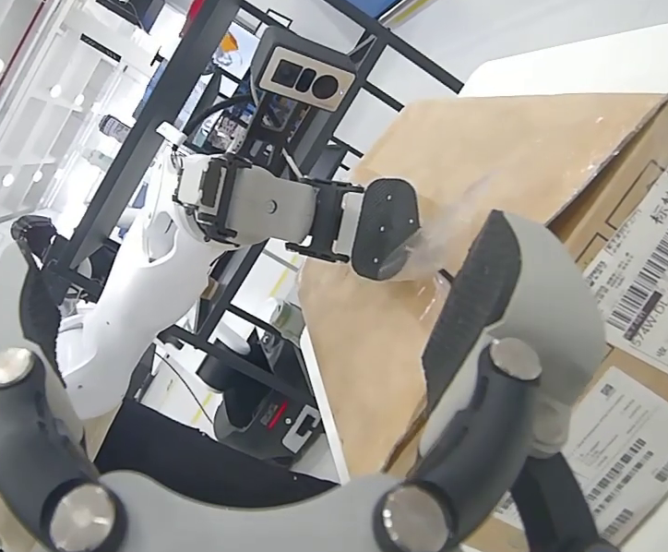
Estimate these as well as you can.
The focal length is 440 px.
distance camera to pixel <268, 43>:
10.5 inches.
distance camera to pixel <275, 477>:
39.0 inches.
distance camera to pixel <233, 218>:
10.4 inches.
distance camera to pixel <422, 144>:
14.6 inches.
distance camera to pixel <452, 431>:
2.9 inches.
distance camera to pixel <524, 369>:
3.0 inches.
